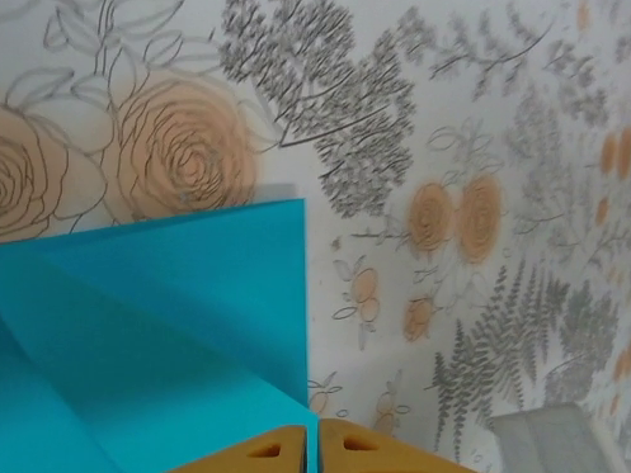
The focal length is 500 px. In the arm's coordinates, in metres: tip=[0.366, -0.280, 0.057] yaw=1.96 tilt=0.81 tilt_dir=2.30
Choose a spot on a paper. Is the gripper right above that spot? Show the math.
Paper: at (156, 337)
Spot straight below the gripper: (205, 388)
Offset right in the picture ≈ -0.010 m
Offset up in the picture ≈ 0.015 m
Picture right, in the arm's axes = (cos(yaw), sin(yaw)) = (cos(1.96), sin(1.96)) = (-0.379, 0.925)
Picture up, in the arm's axes = (-sin(yaw), cos(yaw)) = (-0.925, -0.379)
Move = offset right × picture right + offset up × picture up = -0.010 × (-0.379, 0.925) + 0.015 × (-0.925, -0.379) = (-0.010, -0.015) m
New position = tip + move = (0.366, -0.280) + (-0.010, -0.015) = (0.356, -0.295) m
Length of the move = √((-0.010)² + (-0.015)²) = 0.018 m
Lined up (within 0.02 m)? 0.018 < 0.02, so yes
